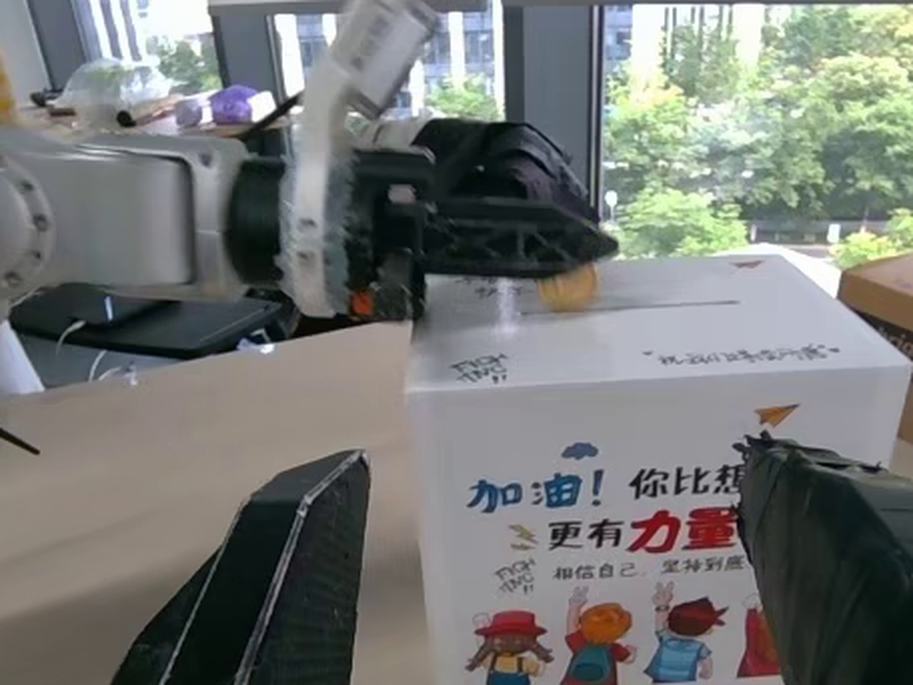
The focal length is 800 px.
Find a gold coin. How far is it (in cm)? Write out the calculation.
Pixel: (565, 285)
Edge pixels: (543, 302), (596, 283)
Size in pixels = √((596 − 543)² + (302 − 283)²) = 56 px
True size ≈ 2.1 cm
Distance = focal length × true size / size in pixels = 800 × 2.1 / 56 = 30.0 cm
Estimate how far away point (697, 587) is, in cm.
30.2
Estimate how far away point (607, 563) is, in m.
0.29
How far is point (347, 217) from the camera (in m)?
0.27
